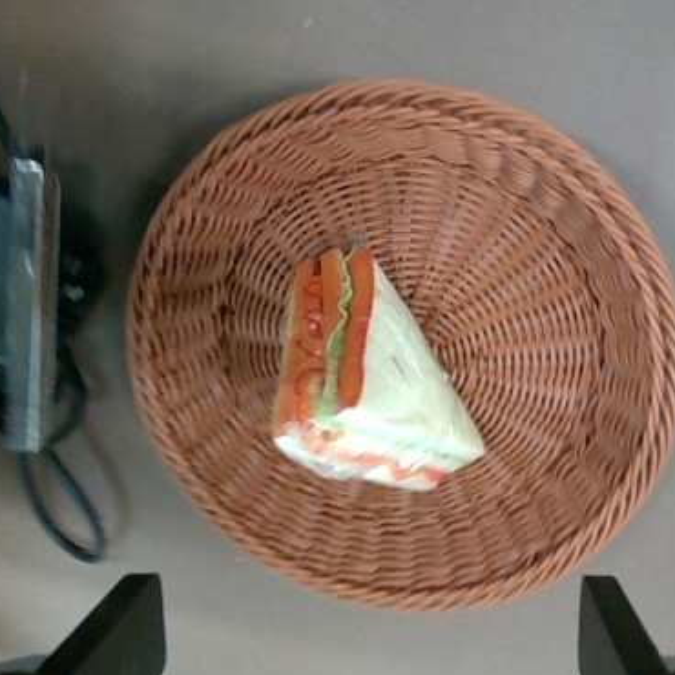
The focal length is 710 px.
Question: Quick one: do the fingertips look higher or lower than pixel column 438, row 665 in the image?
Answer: higher

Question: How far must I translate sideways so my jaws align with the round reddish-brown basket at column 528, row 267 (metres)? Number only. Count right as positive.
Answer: +0.067

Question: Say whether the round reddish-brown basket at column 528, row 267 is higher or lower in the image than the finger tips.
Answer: higher

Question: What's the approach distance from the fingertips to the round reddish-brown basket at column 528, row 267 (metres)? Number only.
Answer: 0.233

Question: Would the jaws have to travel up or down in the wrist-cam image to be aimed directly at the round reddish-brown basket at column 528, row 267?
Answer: up

